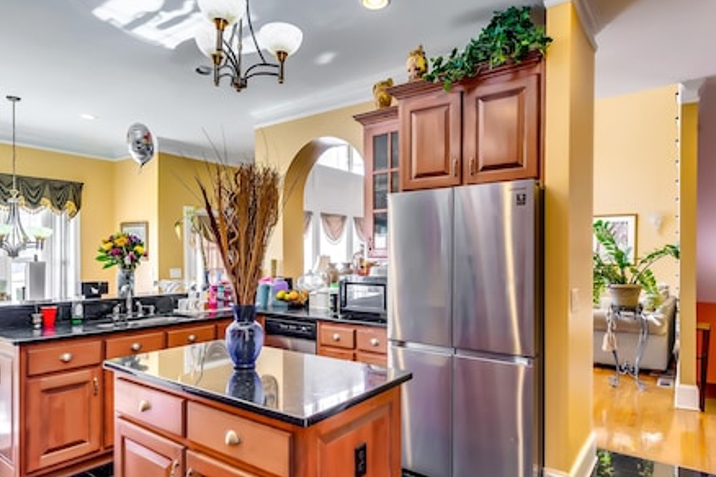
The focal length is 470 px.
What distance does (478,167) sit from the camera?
2.91m

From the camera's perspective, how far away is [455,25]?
10.6 feet

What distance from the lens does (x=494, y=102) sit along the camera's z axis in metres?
2.87

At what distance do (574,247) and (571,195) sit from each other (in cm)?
31

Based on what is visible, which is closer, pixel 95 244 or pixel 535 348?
pixel 535 348

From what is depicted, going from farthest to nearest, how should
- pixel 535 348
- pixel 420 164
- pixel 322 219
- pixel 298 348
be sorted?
1. pixel 322 219
2. pixel 298 348
3. pixel 420 164
4. pixel 535 348

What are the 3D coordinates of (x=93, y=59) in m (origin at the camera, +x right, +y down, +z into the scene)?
(-2.06, -1.38, 3.69)

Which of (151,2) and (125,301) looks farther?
(125,301)

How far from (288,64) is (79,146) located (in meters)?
4.24

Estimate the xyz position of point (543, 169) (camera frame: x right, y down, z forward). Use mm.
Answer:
(1037, -383, 2740)

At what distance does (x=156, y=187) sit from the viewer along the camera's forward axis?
6283 mm

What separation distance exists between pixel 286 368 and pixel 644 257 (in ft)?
17.8

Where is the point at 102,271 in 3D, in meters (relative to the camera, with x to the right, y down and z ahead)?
(-3.75, 0.50, 6.78)

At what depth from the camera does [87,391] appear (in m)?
2.87

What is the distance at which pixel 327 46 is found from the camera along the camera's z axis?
138 inches

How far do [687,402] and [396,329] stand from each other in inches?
124

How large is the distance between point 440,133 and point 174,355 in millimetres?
2040

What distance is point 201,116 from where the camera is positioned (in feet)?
17.2

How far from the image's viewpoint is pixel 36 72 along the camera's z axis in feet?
12.9

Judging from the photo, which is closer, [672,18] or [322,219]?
[672,18]

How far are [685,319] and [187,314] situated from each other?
4.41 metres

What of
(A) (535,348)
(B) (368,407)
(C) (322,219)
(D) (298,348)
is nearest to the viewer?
(B) (368,407)

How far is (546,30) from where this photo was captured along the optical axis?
2.75 metres
